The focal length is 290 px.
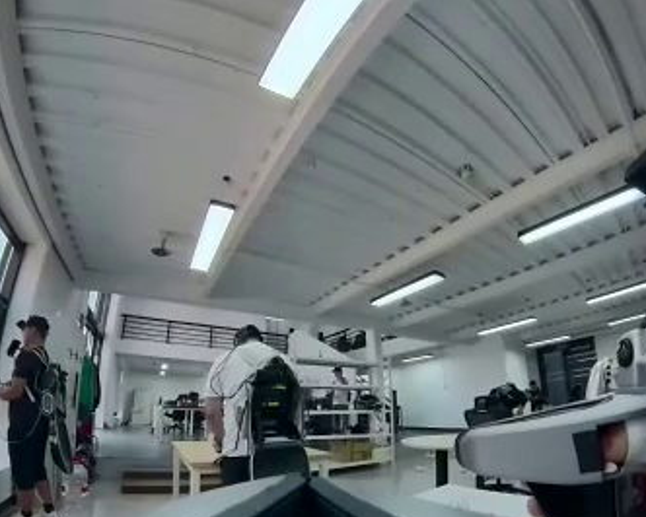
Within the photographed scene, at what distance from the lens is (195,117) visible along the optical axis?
6.043ft

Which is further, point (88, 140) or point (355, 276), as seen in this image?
point (355, 276)

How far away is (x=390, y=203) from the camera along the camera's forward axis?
8.971 feet

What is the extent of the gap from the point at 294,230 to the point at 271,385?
201.8cm

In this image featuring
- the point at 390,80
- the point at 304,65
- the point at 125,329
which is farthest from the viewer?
the point at 125,329

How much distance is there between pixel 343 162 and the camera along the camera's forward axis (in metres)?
2.301

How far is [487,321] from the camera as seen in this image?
514.1cm

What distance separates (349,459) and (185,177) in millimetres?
4242

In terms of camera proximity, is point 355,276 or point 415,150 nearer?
point 415,150

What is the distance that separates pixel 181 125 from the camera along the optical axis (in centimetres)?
187.9

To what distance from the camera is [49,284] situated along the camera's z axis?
247.4 cm

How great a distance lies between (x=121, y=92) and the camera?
61.85 inches

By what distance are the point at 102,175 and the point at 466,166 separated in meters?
2.934

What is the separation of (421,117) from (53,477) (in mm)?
3942

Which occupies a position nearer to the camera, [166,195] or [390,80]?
[390,80]

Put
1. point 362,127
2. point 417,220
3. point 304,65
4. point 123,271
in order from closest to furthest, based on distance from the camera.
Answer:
point 304,65, point 362,127, point 417,220, point 123,271

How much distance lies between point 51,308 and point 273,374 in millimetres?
3062

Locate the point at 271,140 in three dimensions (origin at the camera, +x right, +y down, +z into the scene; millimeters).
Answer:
(-350, -841, 2081)

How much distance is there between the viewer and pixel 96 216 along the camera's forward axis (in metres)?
2.567

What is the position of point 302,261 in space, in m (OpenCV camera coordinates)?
(-0.253, 0.031, 3.690)

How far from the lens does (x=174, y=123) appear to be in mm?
1854

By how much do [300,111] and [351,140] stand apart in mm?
468

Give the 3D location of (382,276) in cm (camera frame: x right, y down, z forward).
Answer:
(76.1, 22.3, 377.3)
